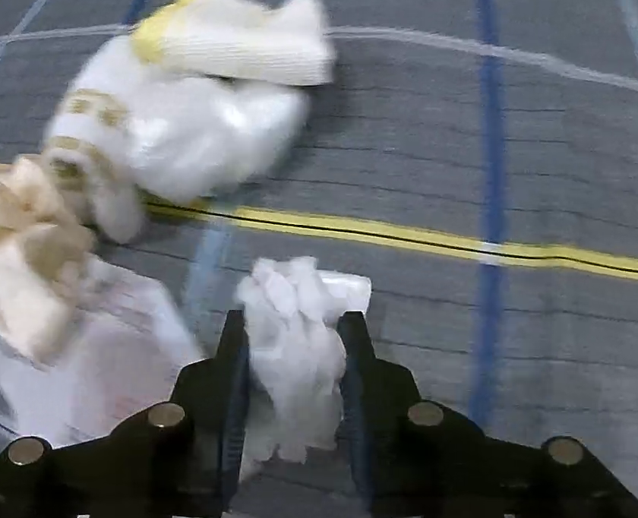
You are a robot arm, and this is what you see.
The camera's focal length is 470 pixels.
depth of pixel x=556, y=372
Use cm. Just the number.
15
Give me the range from the camera to pixel x=263, y=380. Use cm. Just the number.
10
Camera-to-pixel x=55, y=456 range? Use cm. Just the number.
6
